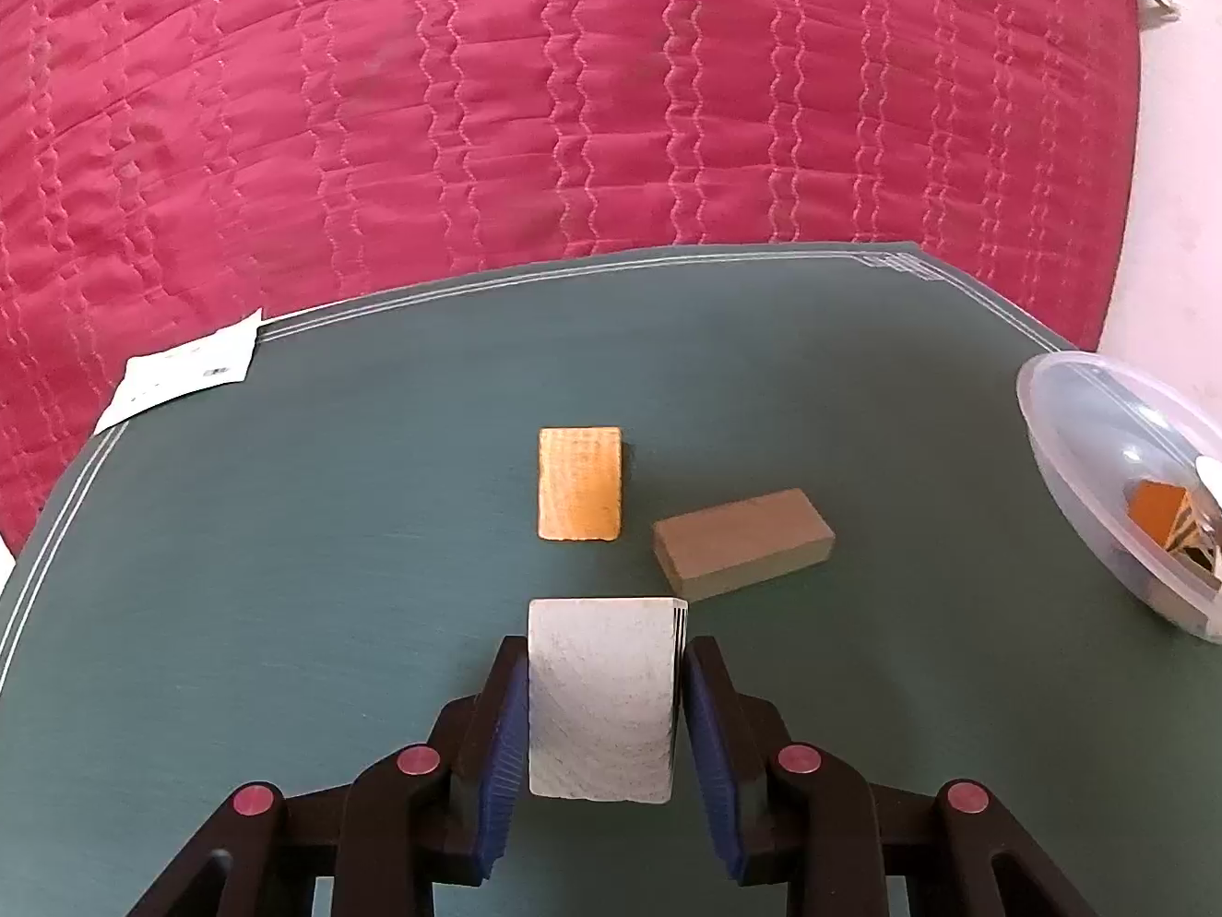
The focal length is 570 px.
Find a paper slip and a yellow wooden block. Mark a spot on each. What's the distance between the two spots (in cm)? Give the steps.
Paper slip: pixel (207, 361), depth ≈ 34.5 cm
Yellow wooden block: pixel (576, 465), depth ≈ 20.9 cm
Difference in the image plane ≈ 31.3 cm
Depth difference = 34.5 - 20.9 = 13.6 cm
Distance = √(difference in the image plane² + depth difference²) = √(31.3² + 13.6²) = 34.1 cm
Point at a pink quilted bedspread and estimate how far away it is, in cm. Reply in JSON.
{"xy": [720, 94], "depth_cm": 40.1}
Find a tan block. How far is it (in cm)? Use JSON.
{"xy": [736, 544], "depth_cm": 18.8}
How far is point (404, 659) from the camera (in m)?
0.173
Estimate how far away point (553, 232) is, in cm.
45.0
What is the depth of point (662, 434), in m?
0.260
